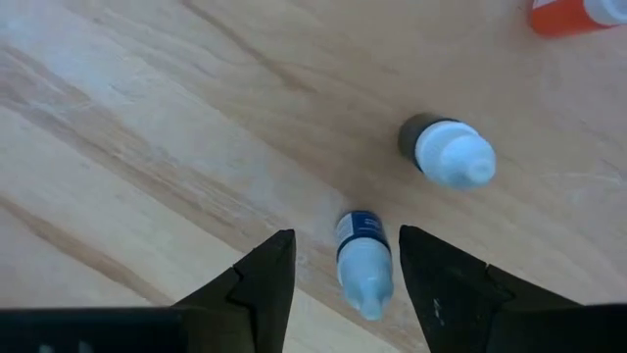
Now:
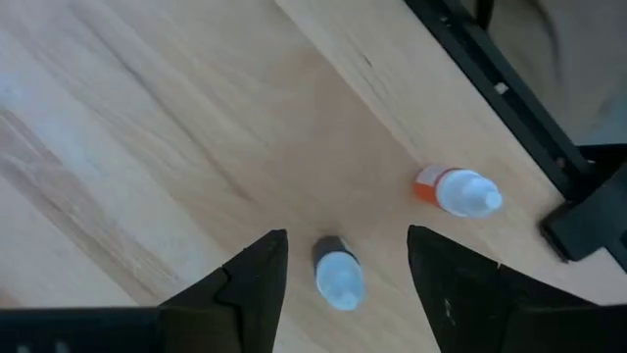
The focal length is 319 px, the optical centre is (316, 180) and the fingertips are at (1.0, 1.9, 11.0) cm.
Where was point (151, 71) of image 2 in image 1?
out of view
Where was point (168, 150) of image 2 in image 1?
[196, 51]
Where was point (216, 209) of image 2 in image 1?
[270, 112]
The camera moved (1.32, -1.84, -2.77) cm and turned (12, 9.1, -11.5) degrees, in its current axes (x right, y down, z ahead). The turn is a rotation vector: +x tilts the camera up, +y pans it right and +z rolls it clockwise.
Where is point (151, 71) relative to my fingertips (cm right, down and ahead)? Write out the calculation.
Match in image 1: out of view, so can't triangulate
Estimated depth ≈ 13.7 cm
Right of the camera = (x - centre x) · depth / focal length = (151 - 316) · 13.7 / 319 = -7.1 cm
Down from the camera = (y - centre y) · depth / focal length = (71 - 180) · 13.7 / 319 = -4.7 cm
From the fingertips = (right, down, depth) - fingertips = (-7.1, -4.7, 13.7) - (1.0, 1.9, 11.0) = (-8.1, -6.6, 2.7) cm
Is that point where the fingertips would close? no
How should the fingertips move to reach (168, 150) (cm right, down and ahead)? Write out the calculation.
Match in image 1: (196, 51)
Lens distortion: small
Without the rotation = (196, 51) rotated by (-12, -9.1, 11.5) degrees = (167, 92)
Parallax in y = 92 - 150 = -58 px
Pixels from centre = 92 - 180 = -88 px
Depth = (focal length · move down - pixels from centre · move ahead) / parallax = (319 · (-1.84) - (-88) · (-2.77)) / (-58) = (-586.96 - 243.76) / (-58) = -830.72 / (-58) = 14.3 cm
Right of the camera = (x - centre x) · depth / focal length = (168 - 316) · 14.3 / 319 = -6.6 cm
Down from the camera = (y - centre y) · depth / focal length = (150 - 180) · 14.3 / 319 = -1.3 cm
From the fingertips = (right, down, depth) - fingertips = (-6.6, -1.3, 14.3) - (1.0, 1.9, 11.0) = (-7.6, -3.2, 3.3) cm
Is that point where the fingertips would close? no
